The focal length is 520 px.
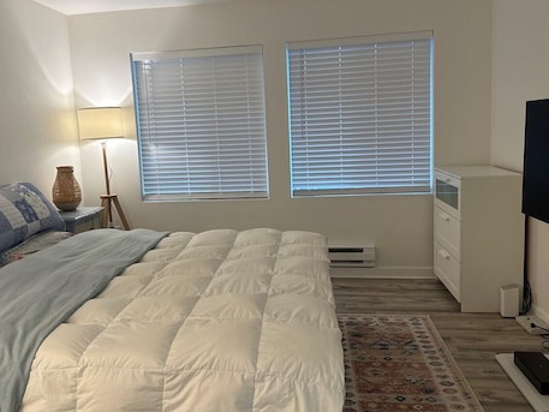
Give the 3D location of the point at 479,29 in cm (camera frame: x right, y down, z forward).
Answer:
(163, -141, 425)

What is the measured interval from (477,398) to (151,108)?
3.48 metres

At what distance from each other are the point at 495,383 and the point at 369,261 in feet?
6.13

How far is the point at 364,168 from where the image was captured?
15.2 ft

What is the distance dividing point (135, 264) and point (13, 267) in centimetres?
60

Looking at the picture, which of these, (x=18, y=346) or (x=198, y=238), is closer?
(x=18, y=346)

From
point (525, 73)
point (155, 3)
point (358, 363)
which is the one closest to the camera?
point (358, 363)

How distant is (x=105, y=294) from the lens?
7.49ft

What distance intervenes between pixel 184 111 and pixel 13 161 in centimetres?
157

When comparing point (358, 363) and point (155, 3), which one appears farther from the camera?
point (155, 3)

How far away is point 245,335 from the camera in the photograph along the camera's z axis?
183 cm

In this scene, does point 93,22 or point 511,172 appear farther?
point 93,22

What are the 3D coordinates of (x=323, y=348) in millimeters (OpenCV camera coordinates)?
(164, 483, 1778)

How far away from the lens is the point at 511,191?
361 centimetres

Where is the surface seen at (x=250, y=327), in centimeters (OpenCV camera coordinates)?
(-9, 45, 190)

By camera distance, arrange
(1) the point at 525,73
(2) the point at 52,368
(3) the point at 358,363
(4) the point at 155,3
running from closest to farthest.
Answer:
(2) the point at 52,368 → (3) the point at 358,363 → (1) the point at 525,73 → (4) the point at 155,3

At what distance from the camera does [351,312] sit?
378cm

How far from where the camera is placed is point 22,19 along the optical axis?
3.83 meters

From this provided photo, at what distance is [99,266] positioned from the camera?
2.58 metres

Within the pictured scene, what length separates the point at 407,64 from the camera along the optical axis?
4411mm

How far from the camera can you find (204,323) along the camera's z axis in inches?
76.5

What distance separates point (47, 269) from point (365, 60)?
312 centimetres

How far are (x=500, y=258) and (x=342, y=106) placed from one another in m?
1.77
